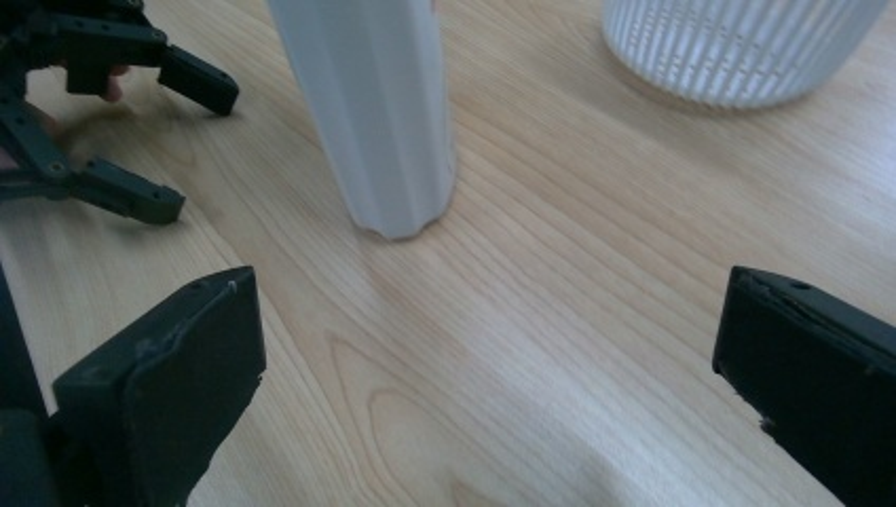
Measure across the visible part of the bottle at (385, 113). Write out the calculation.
Actual size ≈ 4.8 cm
Edges: (315, 122), (447, 106)
Size in the image = √((447 - 315)² + (122 - 106)²) = 133 px
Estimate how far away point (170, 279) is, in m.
0.209
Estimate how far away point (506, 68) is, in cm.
26.9
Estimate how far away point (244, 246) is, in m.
0.215
